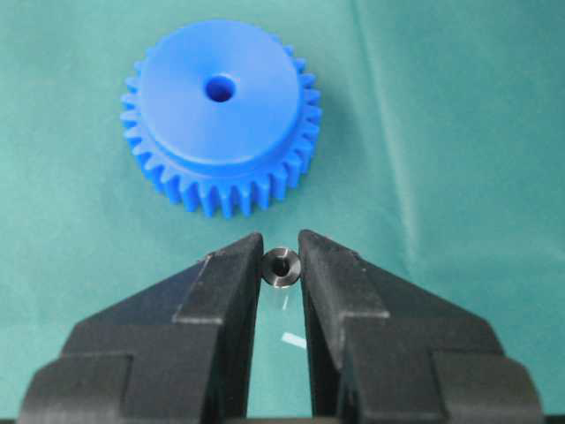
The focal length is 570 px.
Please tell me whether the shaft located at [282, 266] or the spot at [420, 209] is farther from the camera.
the spot at [420, 209]

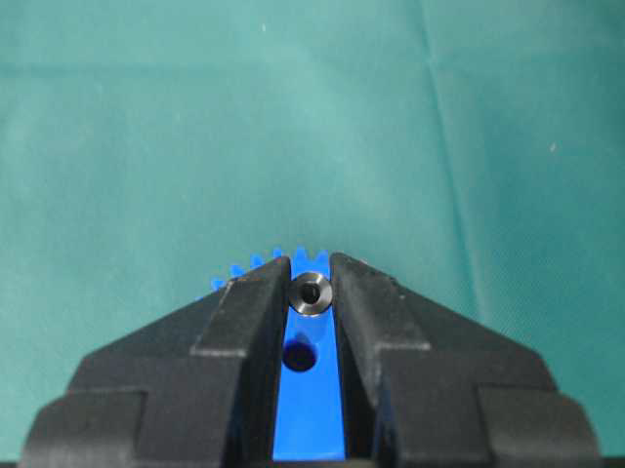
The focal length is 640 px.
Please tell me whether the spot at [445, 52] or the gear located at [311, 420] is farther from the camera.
the spot at [445, 52]

